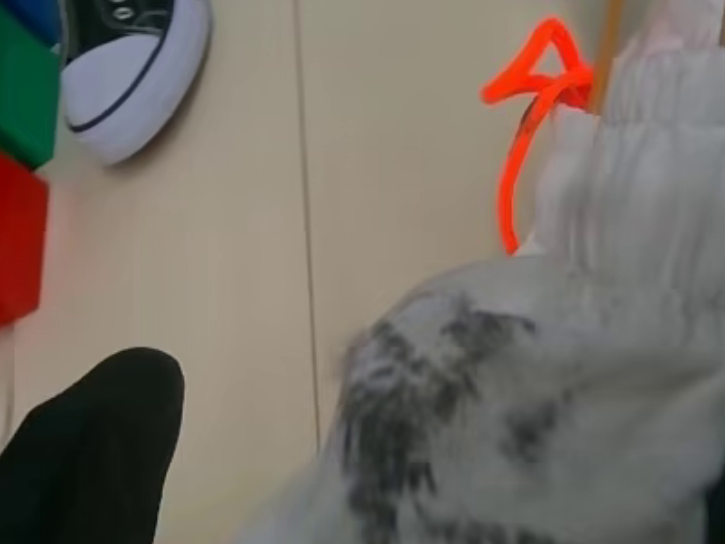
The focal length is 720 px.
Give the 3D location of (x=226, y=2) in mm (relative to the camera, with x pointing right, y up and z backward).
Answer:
(-84, 166, -450)

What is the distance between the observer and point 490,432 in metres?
0.07

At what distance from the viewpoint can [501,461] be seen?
6.7 cm

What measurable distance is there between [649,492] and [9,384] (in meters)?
0.43

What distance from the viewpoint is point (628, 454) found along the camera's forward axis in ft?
0.22

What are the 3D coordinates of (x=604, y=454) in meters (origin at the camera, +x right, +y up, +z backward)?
(0.023, -0.018, -0.068)

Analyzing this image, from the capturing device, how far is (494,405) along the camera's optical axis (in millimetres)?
68

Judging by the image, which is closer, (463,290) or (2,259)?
(463,290)

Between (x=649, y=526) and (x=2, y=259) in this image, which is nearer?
(x=649, y=526)

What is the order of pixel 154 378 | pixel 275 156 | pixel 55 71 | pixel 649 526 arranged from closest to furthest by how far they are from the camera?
pixel 649 526
pixel 154 378
pixel 275 156
pixel 55 71

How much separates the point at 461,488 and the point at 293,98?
0.34 meters

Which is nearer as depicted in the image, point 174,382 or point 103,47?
point 174,382

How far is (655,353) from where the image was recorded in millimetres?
68

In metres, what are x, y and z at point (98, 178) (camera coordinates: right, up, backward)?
(-0.167, 0.059, -0.453)

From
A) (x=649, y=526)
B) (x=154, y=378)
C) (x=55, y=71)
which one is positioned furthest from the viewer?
(x=55, y=71)

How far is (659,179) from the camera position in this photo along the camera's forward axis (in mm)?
67

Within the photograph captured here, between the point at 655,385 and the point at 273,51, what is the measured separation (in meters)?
0.38

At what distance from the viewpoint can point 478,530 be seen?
0.07 m

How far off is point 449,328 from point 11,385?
0.42 metres

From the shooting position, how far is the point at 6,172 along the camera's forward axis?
447 millimetres

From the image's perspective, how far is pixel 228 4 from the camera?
44.9 centimetres

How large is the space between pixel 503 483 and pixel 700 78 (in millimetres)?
42

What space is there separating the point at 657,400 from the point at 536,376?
12 mm
